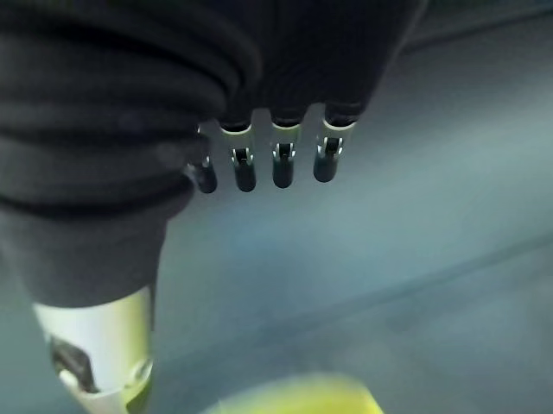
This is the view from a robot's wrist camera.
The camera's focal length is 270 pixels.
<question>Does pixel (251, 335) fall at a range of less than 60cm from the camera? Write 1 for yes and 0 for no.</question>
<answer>1</answer>
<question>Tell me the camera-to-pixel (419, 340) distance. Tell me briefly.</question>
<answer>That's 28.5cm.</answer>
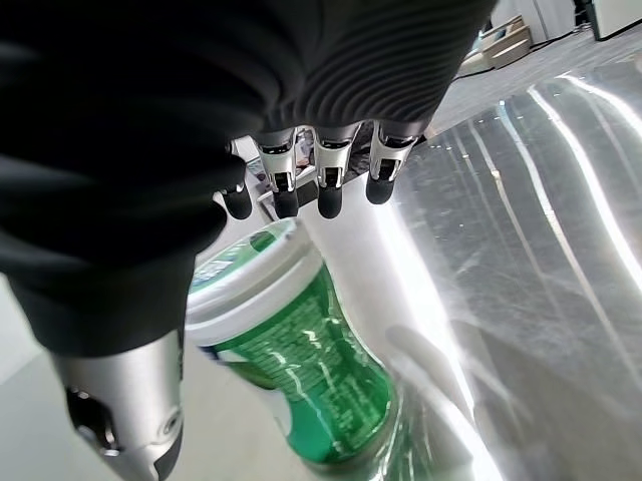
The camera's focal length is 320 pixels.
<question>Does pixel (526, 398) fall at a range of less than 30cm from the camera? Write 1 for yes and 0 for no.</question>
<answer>1</answer>
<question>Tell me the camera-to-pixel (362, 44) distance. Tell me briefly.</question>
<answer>That's 6.5cm.</answer>
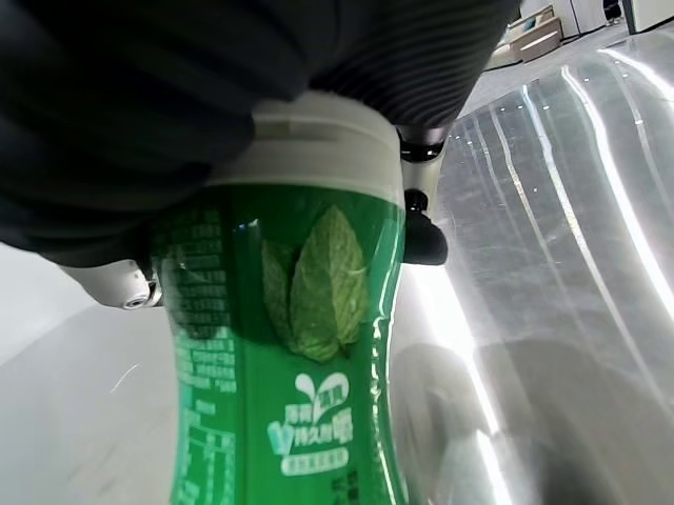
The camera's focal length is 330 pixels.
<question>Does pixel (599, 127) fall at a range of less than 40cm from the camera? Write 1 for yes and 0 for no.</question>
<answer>1</answer>
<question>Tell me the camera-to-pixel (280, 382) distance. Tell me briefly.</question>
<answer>That's 6.5cm.</answer>
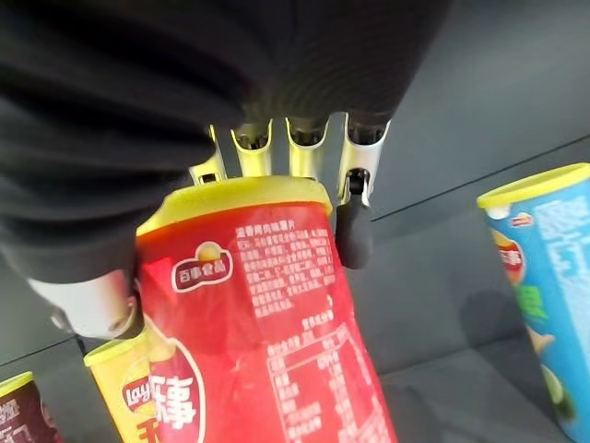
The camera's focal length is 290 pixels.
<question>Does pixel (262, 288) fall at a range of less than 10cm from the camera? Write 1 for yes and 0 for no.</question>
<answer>1</answer>
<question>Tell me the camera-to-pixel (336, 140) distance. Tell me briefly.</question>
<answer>That's 40.9cm.</answer>
